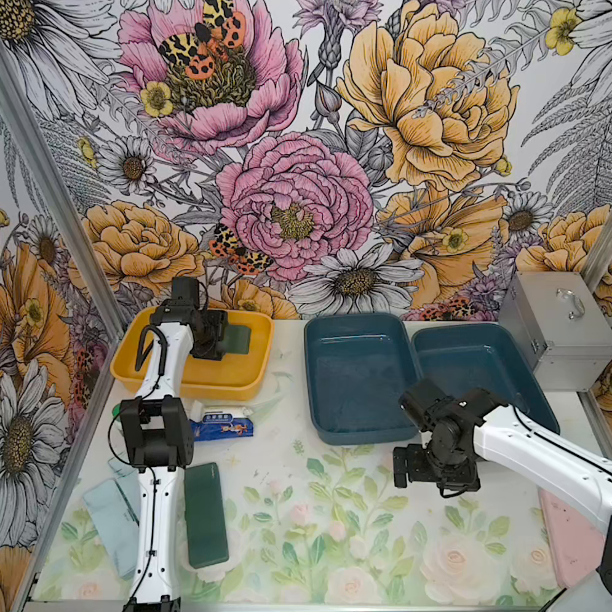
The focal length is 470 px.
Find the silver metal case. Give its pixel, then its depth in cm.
(553, 317), 104.7 cm
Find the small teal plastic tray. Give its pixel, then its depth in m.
(339, 346), 1.176 m
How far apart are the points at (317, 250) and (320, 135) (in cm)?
26.5
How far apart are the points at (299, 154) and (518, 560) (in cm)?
88.1
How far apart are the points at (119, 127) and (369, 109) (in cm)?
47.6
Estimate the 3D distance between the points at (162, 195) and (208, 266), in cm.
19.7
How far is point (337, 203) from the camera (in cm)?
101.2
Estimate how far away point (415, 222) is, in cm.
105.0
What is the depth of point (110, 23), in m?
0.765
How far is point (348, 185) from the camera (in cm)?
97.9
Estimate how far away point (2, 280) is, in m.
0.825
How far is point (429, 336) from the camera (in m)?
1.131
